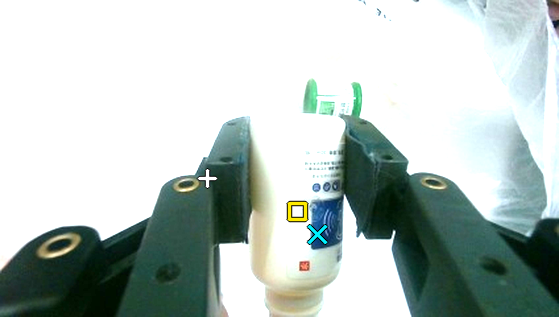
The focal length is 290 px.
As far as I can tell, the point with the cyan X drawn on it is 94 millimeters from the camera.
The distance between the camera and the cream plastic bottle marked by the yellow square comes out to 94 millimeters.
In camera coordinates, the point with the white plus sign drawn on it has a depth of 80 millimeters.
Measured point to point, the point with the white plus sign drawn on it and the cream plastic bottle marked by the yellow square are 32 millimeters apart.
